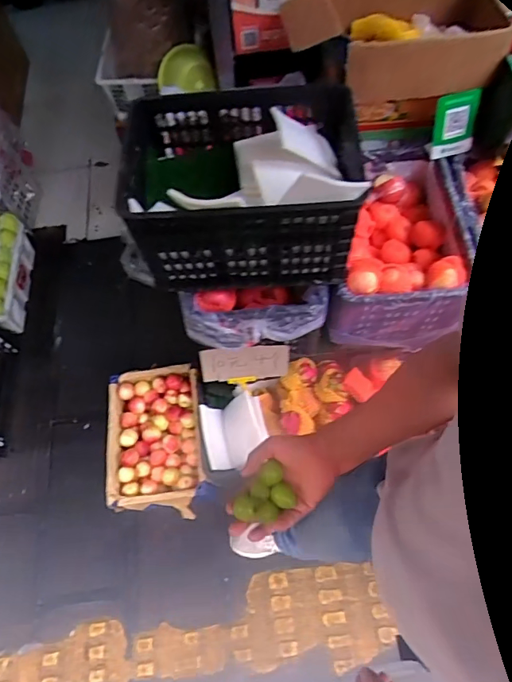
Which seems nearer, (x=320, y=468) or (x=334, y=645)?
(x=320, y=468)

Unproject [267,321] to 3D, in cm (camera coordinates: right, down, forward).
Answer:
(2.9, -4.9, 111.8)

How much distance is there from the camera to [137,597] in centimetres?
141.9

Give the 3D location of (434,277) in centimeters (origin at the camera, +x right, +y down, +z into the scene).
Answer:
(44.6, -15.8, 111.9)

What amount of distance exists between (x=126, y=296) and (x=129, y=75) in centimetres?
83.6

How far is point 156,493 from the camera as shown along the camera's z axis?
1.335m

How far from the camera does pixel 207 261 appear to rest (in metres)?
1.031

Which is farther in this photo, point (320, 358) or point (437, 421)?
point (320, 358)

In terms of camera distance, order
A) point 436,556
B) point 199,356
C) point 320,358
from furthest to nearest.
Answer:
1. point 320,358
2. point 199,356
3. point 436,556

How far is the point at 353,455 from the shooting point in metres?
0.586

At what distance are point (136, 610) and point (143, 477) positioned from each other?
1.421 feet

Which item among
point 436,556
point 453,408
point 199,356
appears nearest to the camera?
point 436,556

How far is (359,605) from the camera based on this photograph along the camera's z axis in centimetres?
136.9

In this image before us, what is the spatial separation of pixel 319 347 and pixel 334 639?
868 mm

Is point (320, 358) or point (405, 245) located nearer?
point (405, 245)

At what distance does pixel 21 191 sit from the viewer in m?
2.077

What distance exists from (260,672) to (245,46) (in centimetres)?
187.2

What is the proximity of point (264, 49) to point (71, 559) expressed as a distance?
5.665 ft

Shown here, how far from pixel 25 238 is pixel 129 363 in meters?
0.669

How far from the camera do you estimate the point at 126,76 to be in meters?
1.439

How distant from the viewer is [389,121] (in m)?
1.289

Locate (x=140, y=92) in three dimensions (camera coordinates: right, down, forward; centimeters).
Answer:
(-38.7, -83.0, 149.6)

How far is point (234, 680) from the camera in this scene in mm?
1316
